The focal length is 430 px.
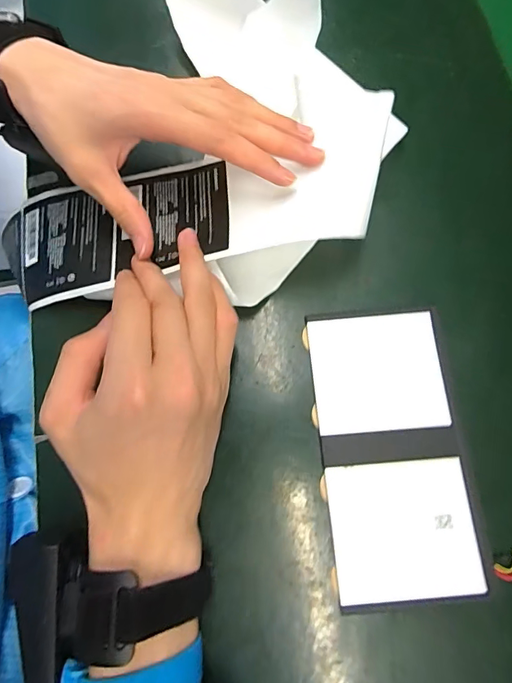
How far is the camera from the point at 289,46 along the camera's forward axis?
29.4cm

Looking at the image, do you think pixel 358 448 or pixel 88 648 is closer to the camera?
pixel 88 648

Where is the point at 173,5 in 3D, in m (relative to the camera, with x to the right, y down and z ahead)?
(-0.066, -0.269, 0.315)

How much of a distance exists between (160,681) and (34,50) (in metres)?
0.33

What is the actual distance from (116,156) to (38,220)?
0.338ft

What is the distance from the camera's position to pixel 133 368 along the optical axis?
0.20 m

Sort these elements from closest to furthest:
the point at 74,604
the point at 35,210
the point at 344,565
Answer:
1. the point at 74,604
2. the point at 344,565
3. the point at 35,210

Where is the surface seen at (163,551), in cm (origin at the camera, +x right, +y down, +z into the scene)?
(-4.6, 10.4, 22.6)

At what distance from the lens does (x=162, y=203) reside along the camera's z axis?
11.15 inches

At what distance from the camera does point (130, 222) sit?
24.5 centimetres

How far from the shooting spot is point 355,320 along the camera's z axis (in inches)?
11.28

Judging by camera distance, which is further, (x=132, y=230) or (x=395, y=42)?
(x=395, y=42)

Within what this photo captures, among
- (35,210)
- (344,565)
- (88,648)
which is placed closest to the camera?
(88,648)

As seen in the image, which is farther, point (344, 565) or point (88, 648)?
point (344, 565)

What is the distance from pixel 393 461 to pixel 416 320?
92 mm

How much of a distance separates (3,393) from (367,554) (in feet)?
0.99

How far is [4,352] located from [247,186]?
262 mm

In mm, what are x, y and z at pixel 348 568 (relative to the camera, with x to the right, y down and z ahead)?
(53, 128, 259)

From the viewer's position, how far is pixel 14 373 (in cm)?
36.9

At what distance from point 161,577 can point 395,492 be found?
141mm

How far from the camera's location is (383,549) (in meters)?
0.26

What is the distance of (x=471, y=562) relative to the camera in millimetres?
258

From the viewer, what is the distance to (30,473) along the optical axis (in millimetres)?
362
